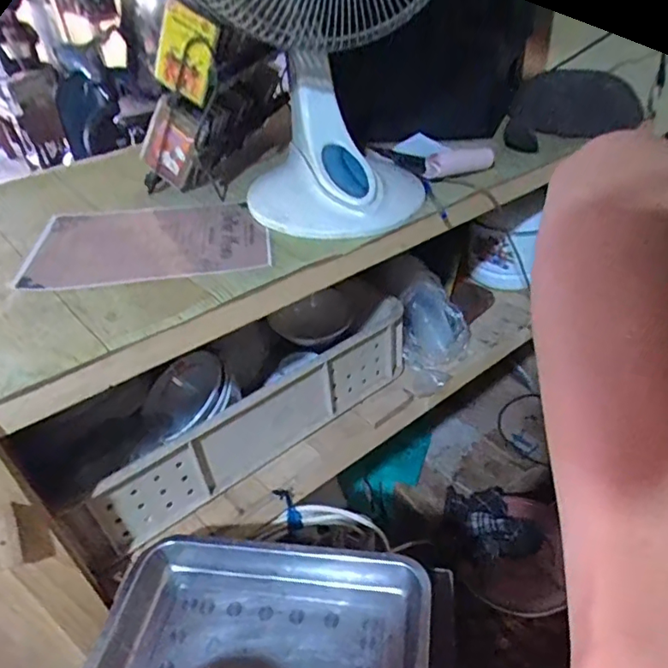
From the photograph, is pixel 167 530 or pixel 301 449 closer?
pixel 167 530

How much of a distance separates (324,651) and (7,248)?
2.184 feet

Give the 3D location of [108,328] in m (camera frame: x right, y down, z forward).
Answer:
(-0.241, -0.004, 0.622)

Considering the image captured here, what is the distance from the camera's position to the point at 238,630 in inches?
24.62

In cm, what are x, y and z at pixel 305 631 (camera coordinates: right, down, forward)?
(-3.3, 34.2, 61.6)

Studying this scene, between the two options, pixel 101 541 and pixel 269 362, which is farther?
pixel 269 362

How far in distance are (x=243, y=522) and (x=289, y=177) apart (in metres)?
0.52

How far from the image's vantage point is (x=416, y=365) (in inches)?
39.98

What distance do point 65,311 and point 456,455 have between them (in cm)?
113.5

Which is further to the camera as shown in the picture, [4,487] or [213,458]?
[213,458]

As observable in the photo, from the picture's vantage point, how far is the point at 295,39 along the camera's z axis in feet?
2.70

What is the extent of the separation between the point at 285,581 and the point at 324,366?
330 millimetres

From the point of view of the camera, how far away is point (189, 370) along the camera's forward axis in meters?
0.92

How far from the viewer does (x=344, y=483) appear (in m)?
1.32

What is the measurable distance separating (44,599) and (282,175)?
0.64m

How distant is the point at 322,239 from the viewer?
0.75 m

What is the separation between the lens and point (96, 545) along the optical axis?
2.404 feet

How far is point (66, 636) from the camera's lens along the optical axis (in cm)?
67.9

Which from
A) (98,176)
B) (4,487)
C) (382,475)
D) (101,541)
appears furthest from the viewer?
(382,475)

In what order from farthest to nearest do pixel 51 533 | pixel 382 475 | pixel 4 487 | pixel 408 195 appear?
1. pixel 382 475
2. pixel 408 195
3. pixel 51 533
4. pixel 4 487

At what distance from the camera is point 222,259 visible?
73.5cm

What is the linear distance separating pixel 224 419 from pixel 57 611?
29.5 centimetres

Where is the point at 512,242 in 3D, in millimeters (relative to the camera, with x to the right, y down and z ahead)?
(396, -200, 1210)
